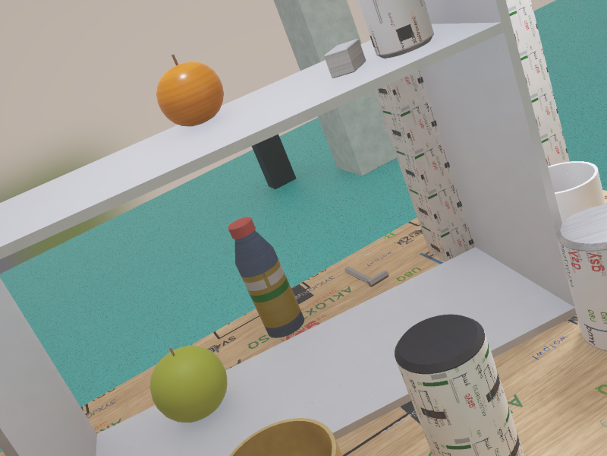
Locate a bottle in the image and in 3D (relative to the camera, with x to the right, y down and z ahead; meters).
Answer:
(265, 280), at (-0.045, 0.061, 0.778)

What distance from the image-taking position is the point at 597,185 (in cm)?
69.3

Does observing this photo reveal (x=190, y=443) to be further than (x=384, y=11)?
Yes

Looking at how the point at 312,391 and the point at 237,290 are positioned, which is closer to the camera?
the point at 312,391

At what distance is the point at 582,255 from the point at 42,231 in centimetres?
42.1

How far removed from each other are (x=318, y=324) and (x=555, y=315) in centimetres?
28.2

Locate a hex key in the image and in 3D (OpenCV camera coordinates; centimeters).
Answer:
(366, 278), at (8.0, 6.4, 84.3)

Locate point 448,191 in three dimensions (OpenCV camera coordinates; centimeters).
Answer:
(17.2, -4.3, 78.3)

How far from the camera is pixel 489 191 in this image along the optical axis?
0.699m

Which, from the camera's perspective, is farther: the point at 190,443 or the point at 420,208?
the point at 420,208

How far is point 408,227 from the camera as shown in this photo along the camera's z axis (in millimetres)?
953

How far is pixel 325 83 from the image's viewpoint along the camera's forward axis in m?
0.580

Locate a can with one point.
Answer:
(457,388)

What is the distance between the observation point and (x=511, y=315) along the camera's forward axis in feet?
2.164

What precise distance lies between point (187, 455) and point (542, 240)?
0.404 meters

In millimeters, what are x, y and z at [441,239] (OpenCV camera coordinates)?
(166, 14, 799)

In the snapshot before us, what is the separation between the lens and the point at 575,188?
0.681m

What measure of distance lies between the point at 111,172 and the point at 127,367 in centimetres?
225.7

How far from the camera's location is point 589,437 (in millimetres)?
501

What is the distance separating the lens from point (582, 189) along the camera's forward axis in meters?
0.683

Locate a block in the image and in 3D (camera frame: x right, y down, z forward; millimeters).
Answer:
[345,58], at (36, -146, 574)
